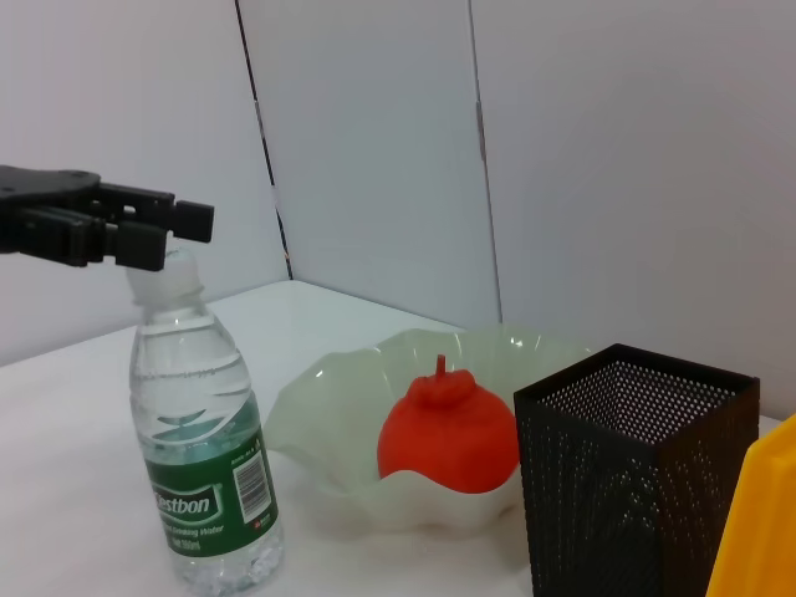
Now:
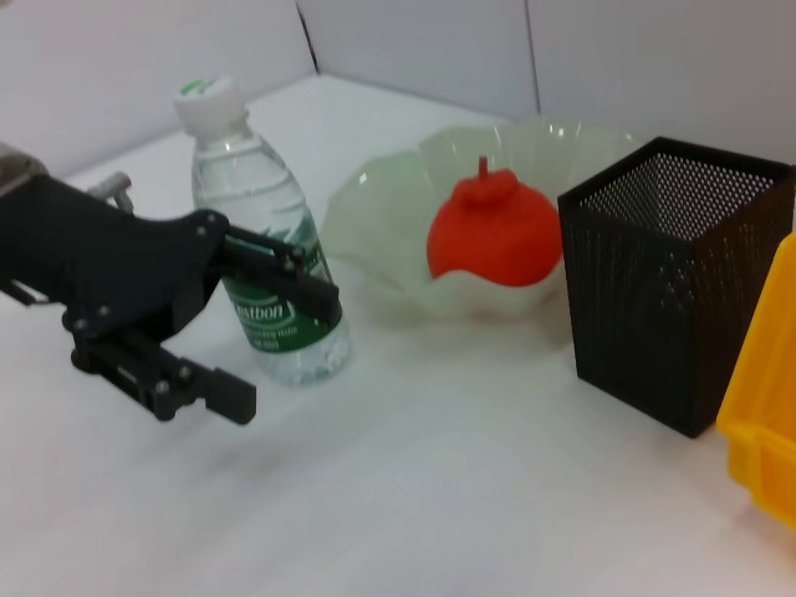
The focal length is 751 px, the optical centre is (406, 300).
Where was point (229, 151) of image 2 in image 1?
[177, 326]
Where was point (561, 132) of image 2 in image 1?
[520, 344]
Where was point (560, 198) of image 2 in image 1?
[516, 394]
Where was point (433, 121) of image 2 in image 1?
[397, 327]
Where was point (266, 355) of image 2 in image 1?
[186, 558]
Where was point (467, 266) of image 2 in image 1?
[417, 467]
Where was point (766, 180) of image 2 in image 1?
[728, 393]
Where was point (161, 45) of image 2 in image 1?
hidden
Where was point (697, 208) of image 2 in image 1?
[658, 419]
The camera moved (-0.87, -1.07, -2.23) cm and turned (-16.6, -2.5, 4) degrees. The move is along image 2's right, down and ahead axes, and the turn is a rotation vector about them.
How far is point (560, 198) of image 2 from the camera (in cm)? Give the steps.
In image 1: (516, 394)
Lens distortion: small
Corrected for the turn = (516, 394) rotated by (16.6, 2.5, -4) degrees = (550, 166)
Shift in y = 166 − 198 = -32 px
Pixels from centre = 166 − 300 = -134 px
Depth = (focal length × move down − pixels from centre × move ahead) / shift = (751 × (-1.07) − (-134) × (-2.23)) / (-32) = (-803.57 − 298.82) / (-32) = -1102.39 / (-32) = 34.4 cm
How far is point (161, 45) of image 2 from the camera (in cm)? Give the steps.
In image 1: hidden, so can't triangulate
Depth by eye ≈ 85.4 cm
